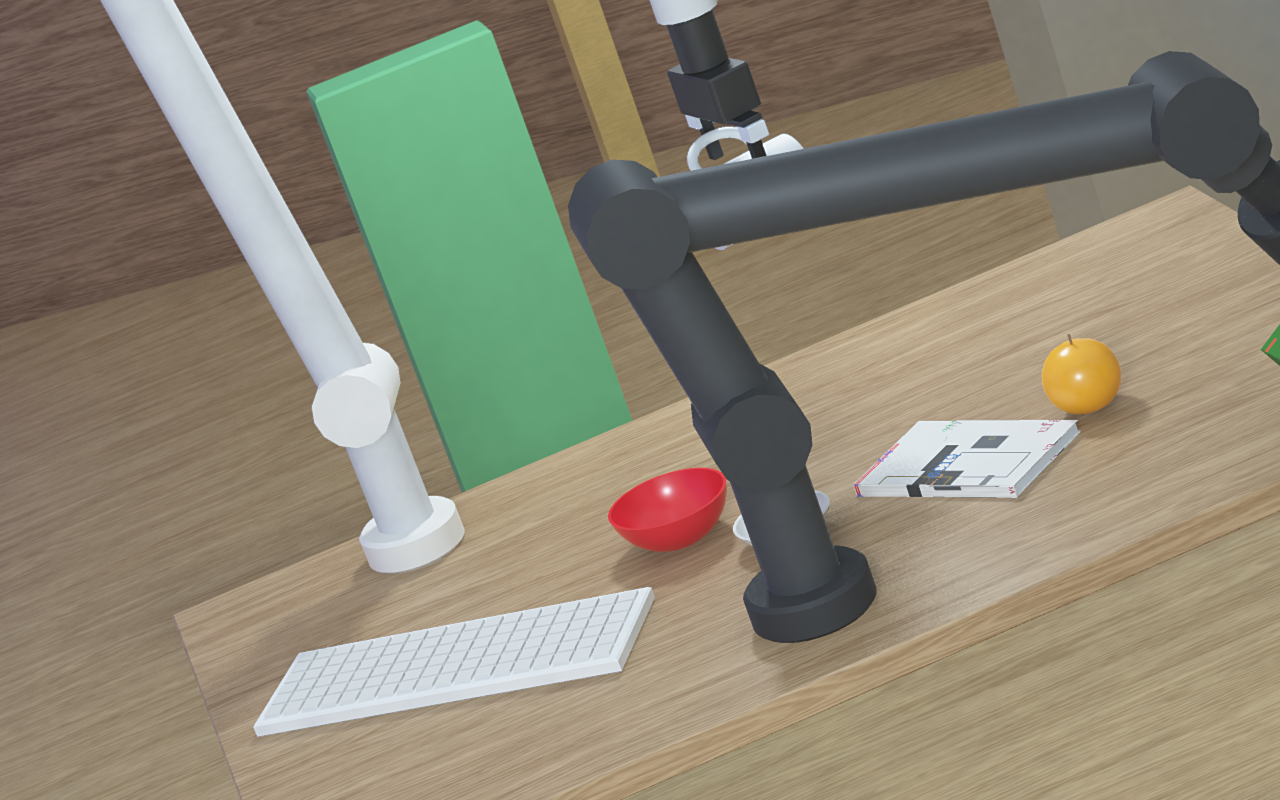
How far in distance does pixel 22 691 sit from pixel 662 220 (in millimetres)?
2429

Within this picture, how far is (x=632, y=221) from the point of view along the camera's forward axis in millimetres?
2732

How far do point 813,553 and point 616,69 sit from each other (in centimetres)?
272.4

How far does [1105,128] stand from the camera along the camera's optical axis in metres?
2.731

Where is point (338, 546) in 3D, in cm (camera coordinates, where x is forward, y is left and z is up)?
(340.6, 30.3, -14.7)

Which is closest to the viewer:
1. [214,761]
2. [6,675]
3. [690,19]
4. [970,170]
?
[970,170]

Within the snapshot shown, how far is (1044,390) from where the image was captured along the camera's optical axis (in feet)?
10.204

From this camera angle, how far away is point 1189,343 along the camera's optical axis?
125.05 inches

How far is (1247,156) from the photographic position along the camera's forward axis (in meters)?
2.731

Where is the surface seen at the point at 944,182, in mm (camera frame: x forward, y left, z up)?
(2743, -247, 176)

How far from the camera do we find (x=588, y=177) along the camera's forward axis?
2797 mm

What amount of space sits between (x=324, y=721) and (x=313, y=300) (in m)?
0.419

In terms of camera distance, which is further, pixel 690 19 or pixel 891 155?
pixel 690 19

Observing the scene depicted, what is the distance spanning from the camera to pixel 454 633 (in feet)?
10.131

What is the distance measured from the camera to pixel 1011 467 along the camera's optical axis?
302.9 cm

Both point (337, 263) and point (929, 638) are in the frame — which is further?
point (337, 263)

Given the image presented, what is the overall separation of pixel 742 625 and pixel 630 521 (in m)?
0.258
